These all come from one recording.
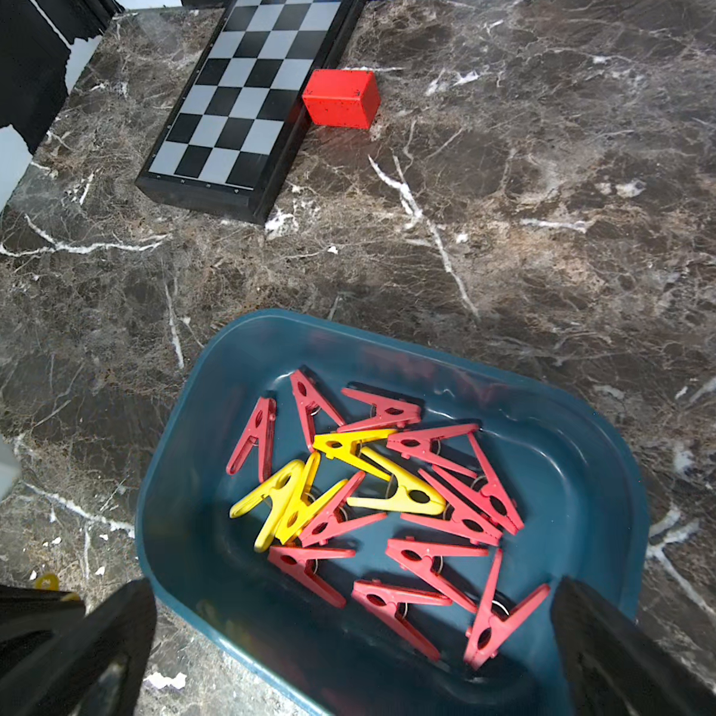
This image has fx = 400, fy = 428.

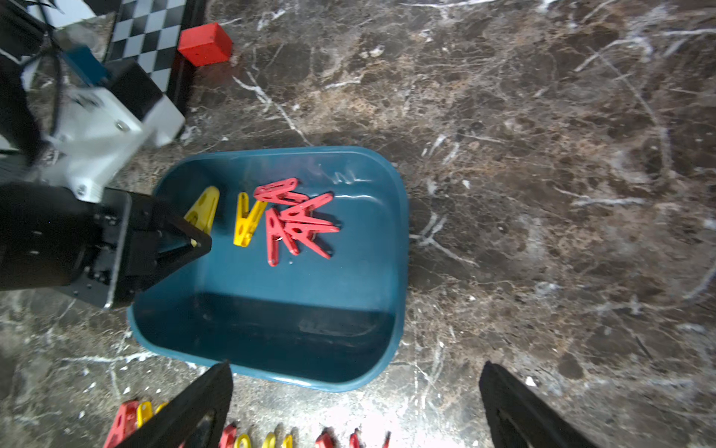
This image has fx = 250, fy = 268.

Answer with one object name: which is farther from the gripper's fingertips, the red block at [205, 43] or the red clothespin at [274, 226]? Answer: the red block
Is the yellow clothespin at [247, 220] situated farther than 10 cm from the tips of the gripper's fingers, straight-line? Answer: yes
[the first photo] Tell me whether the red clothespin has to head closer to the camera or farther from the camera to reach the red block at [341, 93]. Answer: farther
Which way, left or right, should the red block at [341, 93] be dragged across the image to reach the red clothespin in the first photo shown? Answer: right
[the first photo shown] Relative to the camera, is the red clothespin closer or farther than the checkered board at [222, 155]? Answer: closer
